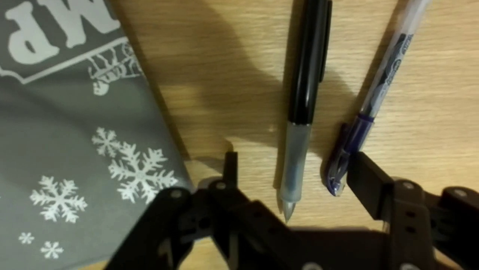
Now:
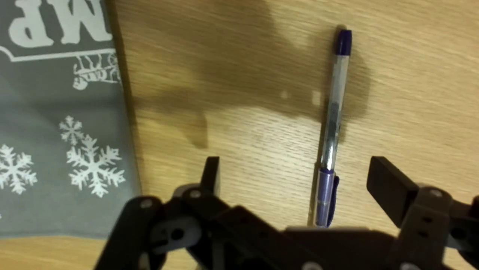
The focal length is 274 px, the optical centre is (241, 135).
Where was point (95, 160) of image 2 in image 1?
[141, 167]
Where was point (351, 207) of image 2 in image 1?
[430, 149]
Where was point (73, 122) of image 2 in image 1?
[105, 132]
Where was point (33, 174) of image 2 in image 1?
[82, 199]
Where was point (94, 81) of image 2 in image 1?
[115, 81]
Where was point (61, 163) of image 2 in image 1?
[106, 180]
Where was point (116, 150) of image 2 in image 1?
[159, 150]
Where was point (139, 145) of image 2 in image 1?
[180, 140]
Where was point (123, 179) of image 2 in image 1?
[175, 180]
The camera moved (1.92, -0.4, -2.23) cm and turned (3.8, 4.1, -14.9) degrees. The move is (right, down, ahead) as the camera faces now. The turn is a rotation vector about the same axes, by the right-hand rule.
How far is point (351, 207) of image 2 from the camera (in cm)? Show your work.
In image 1: (430, 149)
Lens distortion: small
With the camera's turn undone = (430, 149) rotated by (-3.8, -4.1, 14.9) degrees = (393, 210)
Disparity in x = 393 − 351 = 42 px
Pixels from centre = 393 − 241 = 152 px
Depth = (focal length × move right − pixels from centre × move ahead) ÷ disparity = (274 × 1.92 − 152 × (-2.23)) ÷ 42 = (526.08 − (-338.96)) ÷ 42 = 865.04 ÷ 42 = 20.6 cm
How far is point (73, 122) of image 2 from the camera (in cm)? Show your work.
In image 1: (105, 132)
Lens distortion: small
With the camera's turn undone = (105, 132) rotated by (-3.8, -4.1, 14.9) degrees = (84, 111)
Disparity in x = 84 − 73 = 11 px
Pixels from centre = 84 − 241 = -157 px
Depth = (focal length × move right − pixels from centre × move ahead) ÷ disparity = (274 × 1.92 − (-157) × (-2.23)) ÷ 11 = (526.08 − 350.11) ÷ 11 = 175.97 ÷ 11 = 16.0 cm
